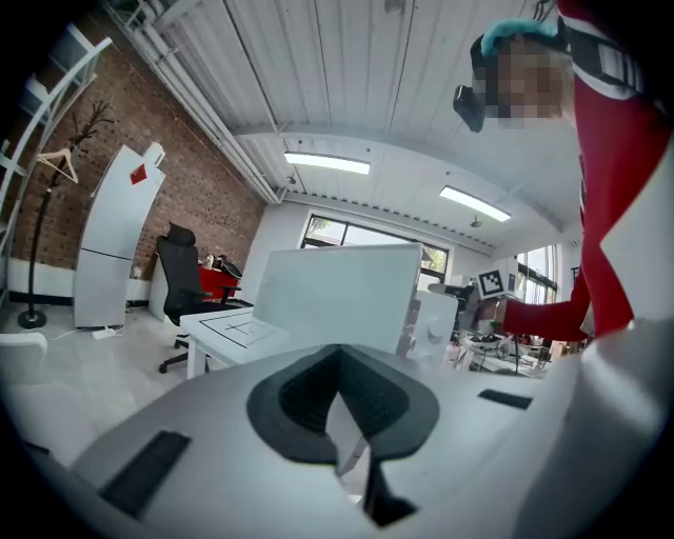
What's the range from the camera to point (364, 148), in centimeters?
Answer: Looks like 181.8 cm.
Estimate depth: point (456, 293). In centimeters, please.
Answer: Its depth is about 33.6 cm.
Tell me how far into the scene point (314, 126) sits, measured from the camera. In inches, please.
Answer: That's 61.2 in.
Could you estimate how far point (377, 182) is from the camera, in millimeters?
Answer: Roughly 2434 mm from the viewpoint.
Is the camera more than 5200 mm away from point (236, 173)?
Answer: no
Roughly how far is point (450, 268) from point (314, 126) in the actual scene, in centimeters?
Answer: Roughly 371.5 cm in a straight line.
